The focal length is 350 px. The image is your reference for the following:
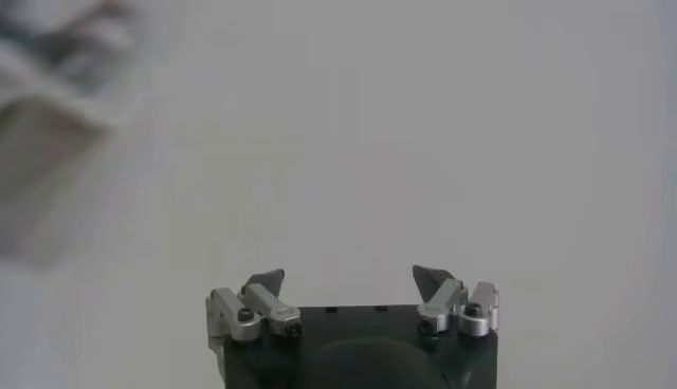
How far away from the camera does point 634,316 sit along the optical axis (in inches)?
13.30

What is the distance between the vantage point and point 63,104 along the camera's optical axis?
0.731 metres

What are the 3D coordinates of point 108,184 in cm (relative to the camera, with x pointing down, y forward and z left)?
(-3.2, 68.3, 46.0)

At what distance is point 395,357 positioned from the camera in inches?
5.18

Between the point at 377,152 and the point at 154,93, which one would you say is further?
the point at 154,93

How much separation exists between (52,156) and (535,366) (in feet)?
3.090

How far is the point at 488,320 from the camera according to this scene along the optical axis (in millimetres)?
154

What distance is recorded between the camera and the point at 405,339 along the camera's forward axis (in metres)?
0.146

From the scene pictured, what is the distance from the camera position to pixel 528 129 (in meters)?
0.409

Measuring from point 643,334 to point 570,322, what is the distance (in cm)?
6.3

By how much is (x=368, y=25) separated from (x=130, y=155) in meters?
0.518

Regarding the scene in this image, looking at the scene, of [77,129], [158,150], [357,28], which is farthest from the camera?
[77,129]

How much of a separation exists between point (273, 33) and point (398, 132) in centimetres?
33.3

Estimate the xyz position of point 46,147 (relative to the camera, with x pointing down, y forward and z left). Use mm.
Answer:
(-113, 733, 627)

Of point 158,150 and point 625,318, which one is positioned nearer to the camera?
point 625,318

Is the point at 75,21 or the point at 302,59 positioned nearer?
the point at 302,59

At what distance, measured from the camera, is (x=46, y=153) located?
0.735 m

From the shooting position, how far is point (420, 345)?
0.467ft

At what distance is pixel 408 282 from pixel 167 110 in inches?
22.51

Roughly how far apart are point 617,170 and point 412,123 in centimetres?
23.1

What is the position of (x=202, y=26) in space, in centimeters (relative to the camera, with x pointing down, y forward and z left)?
(-35.4, 70.5, 28.2)

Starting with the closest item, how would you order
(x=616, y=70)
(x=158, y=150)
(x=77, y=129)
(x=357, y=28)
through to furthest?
1. (x=616, y=70)
2. (x=357, y=28)
3. (x=158, y=150)
4. (x=77, y=129)

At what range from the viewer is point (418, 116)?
0.450m
